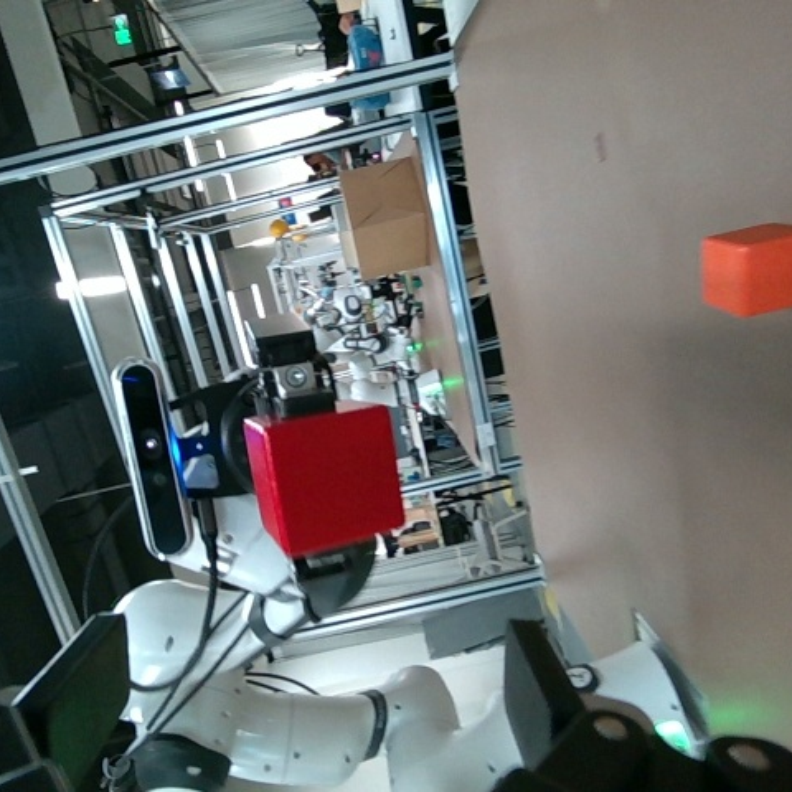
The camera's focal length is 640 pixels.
For someone facing the lens head-on, which arm, left or right, could reach the orange cube at (x=758, y=271) without crossing their body?
Left.
If someone denied that the red block at (x=324, y=466) is farther from the camera than the orange cube at (x=758, y=271), would they be wrong or right?
Right.
If a person looks straight into the lens, is the orange cube at (x=758, y=271) on their right side relative to the red block at (x=324, y=466)?
No.
